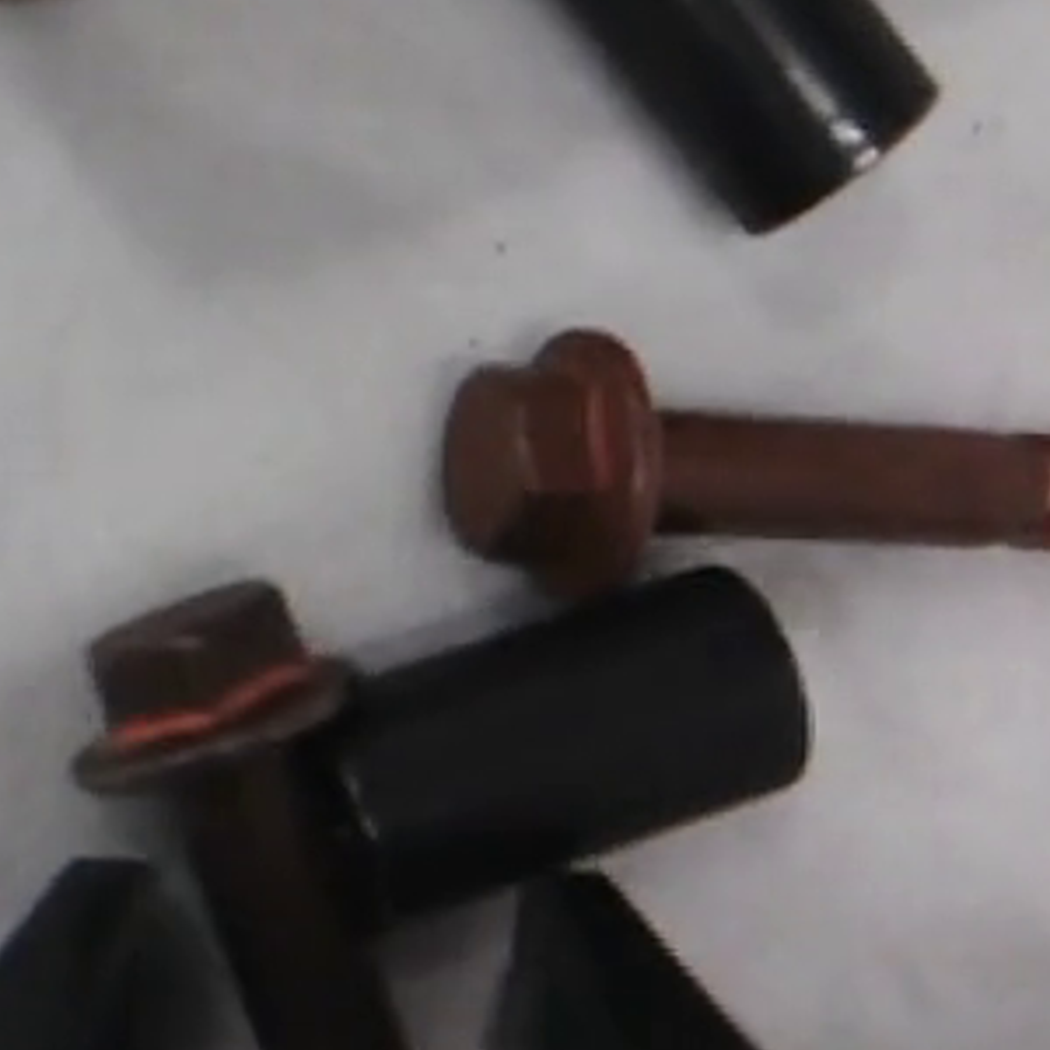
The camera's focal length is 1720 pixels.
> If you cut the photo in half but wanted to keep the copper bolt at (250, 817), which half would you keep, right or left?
left
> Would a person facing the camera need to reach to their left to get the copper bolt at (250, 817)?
no
